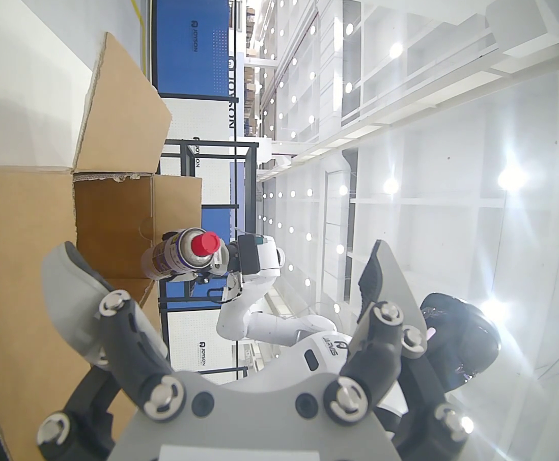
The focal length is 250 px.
Looking at this photo, what's the depth of pixel (377, 76)?
Answer: 4.93 metres
Looking at this photo, what's the depth of pixel (260, 444)?
Answer: 0.05 metres
Looking at this photo, what's the depth of pixel (481, 232)?
Answer: 3.77 metres
Looking at this photo, what's the depth of pixel (286, 239)?
Answer: 7.80 metres
